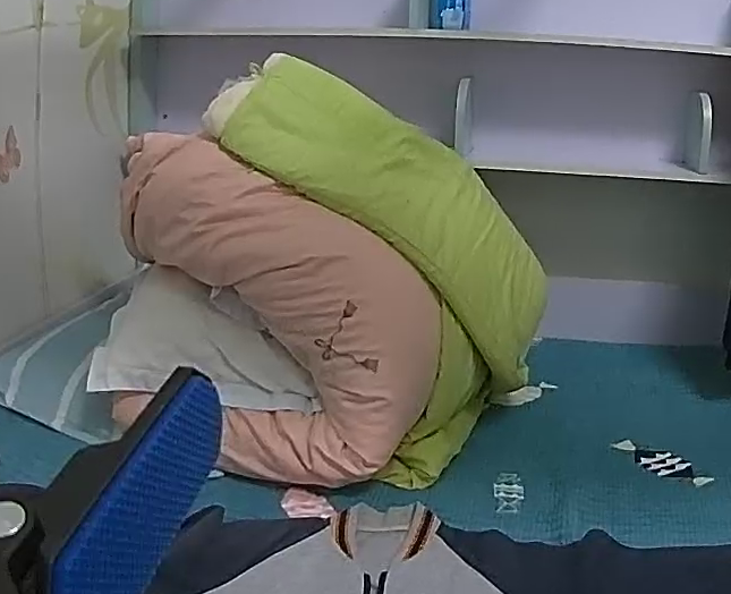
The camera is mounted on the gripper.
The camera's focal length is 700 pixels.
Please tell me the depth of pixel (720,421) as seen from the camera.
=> 1.066 metres
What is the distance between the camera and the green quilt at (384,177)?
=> 1.002 metres
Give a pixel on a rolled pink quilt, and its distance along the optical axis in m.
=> (294,313), 0.918 metres
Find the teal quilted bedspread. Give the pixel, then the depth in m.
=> (724,460), 0.953 metres
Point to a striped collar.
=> (418,532)
